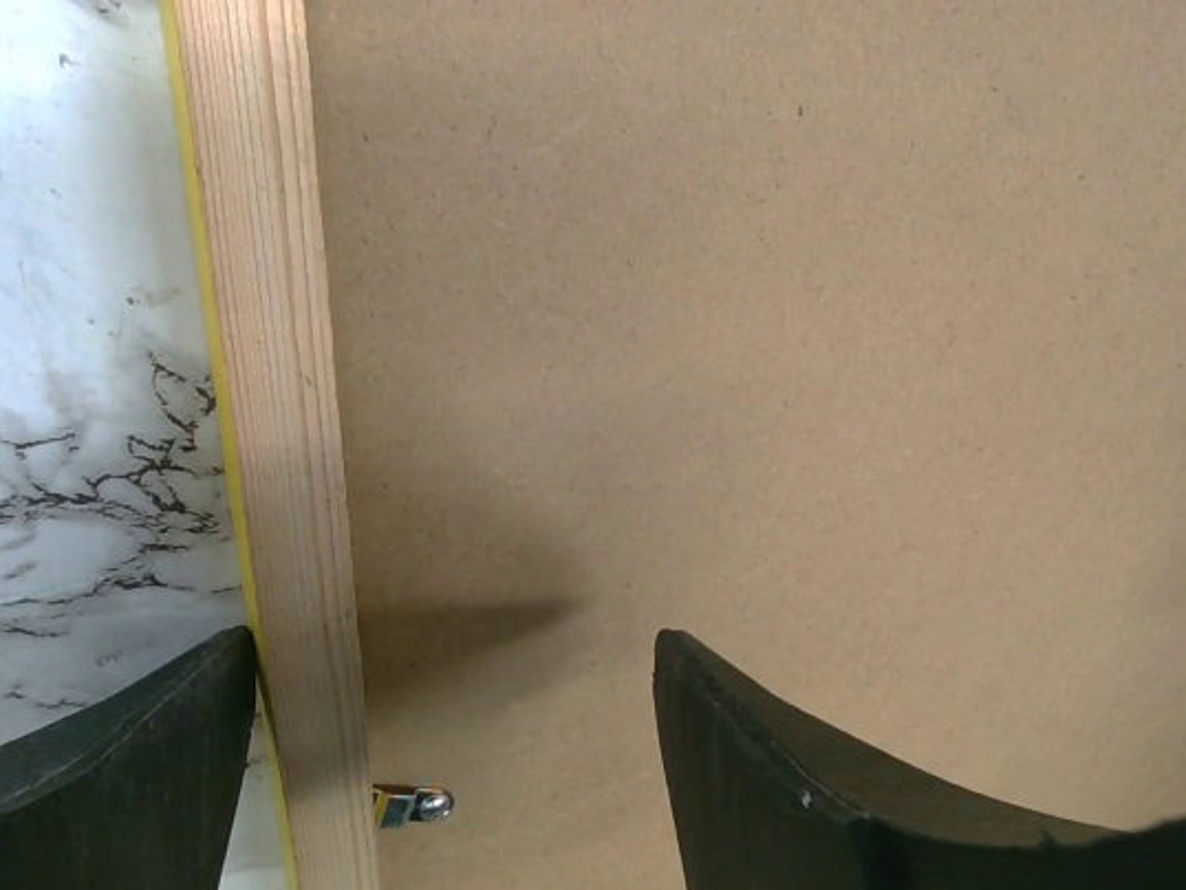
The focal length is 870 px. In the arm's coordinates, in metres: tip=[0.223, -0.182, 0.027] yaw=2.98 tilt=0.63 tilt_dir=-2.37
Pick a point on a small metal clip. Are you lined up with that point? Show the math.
Small metal clip: pixel (400, 805)
Where the gripper would land if lowered straight down: (439, 632)
Gap right in the image ≈ -0.009 m
Gap up in the image ≈ -0.035 m
Image right, in the arm's axes = (cos(yaw), sin(yaw)) = (cos(2.98), sin(2.98)) = (-0.987, 0.161)
Image up, in the arm's axes = (-sin(yaw), cos(yaw)) = (-0.161, -0.987)
Move = gap right × image right + gap up × image up = -0.009 × (-0.987, 0.161) + (-0.035) × (-0.161, -0.987) = (0.015, 0.033) m
Target = tip + move = (0.223, -0.182) + (0.015, 0.033) = (0.238, -0.149) m
Length of the move = √(0.015² + 0.033²) = 0.036 m
Lined up (within 0.02 m)? 0.036 ≥ 0.02, so no
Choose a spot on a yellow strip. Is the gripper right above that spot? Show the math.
Yellow strip: pixel (232, 485)
Where the gripper would land if lowered straight down: (439, 632)
Gap right in the image ≈ -0.032 m
Gap up in the image ≈ 0.031 m
Image right, in the arm's axes = (cos(yaw), sin(yaw)) = (cos(2.98), sin(2.98)) = (-0.987, 0.161)
Image up, in the arm's axes = (-sin(yaw), cos(yaw)) = (-0.161, -0.987)
Move = gap right × image right + gap up × image up = -0.032 × (-0.987, 0.161) + 0.031 × (-0.161, -0.987) = (0.027, -0.036) m
Target = tip + move = (0.223, -0.182) + (0.027, -0.036) = (0.250, -0.218) m
Length of the move = √(0.027² + (-0.036)²) = 0.045 m
Lined up (within 0.02 m)? 0.045 ≥ 0.02, so no
